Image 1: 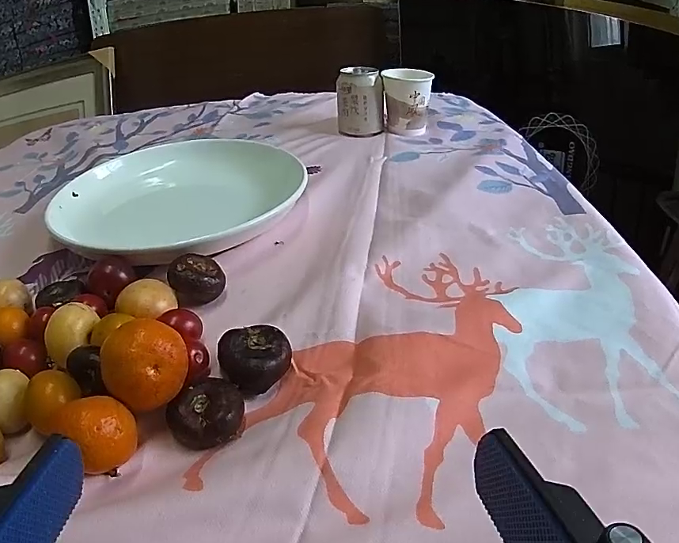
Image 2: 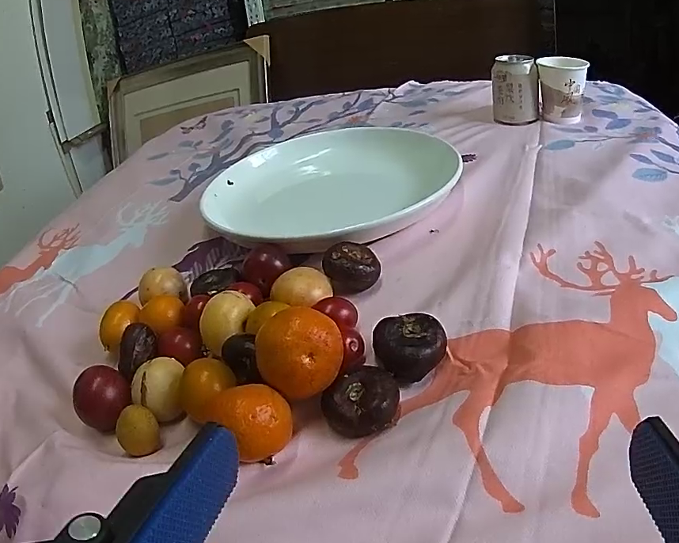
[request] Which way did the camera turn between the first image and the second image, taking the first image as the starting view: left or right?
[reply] left
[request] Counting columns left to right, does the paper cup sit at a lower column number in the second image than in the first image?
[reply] no
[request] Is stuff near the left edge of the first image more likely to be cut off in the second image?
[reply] no
